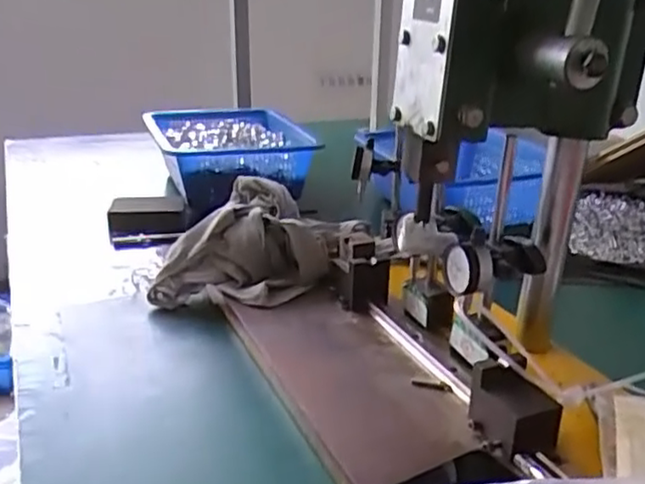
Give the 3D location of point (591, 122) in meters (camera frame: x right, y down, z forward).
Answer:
(0.205, -0.091, 0.508)

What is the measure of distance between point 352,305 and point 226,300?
14.1cm

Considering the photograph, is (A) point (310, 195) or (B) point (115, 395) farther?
(A) point (310, 195)

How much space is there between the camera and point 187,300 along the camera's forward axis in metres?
0.736

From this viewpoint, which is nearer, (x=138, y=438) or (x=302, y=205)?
(x=138, y=438)

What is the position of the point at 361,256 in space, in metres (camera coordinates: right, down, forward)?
(0.038, 0.014, 0.666)

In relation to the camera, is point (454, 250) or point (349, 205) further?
point (349, 205)

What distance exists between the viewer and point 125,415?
549mm

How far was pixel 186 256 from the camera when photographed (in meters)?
0.732

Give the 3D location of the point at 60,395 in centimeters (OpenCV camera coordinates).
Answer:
(-21.4, 12.6, 57.2)

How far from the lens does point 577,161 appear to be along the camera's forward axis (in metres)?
0.535

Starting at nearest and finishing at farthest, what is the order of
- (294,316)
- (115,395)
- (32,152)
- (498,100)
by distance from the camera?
(498,100) < (115,395) < (294,316) < (32,152)

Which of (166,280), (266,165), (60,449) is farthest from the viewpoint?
(266,165)

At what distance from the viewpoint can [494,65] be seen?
0.447m

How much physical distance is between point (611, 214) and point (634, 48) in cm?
45.8

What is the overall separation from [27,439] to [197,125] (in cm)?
75.3

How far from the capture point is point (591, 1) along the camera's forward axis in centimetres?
39.5

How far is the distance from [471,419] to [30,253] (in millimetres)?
1465

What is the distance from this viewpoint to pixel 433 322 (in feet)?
2.047

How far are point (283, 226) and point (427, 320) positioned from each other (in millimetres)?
184

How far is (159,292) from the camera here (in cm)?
72.8

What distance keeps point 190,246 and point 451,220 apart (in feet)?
0.936

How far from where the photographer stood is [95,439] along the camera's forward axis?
20.51 inches
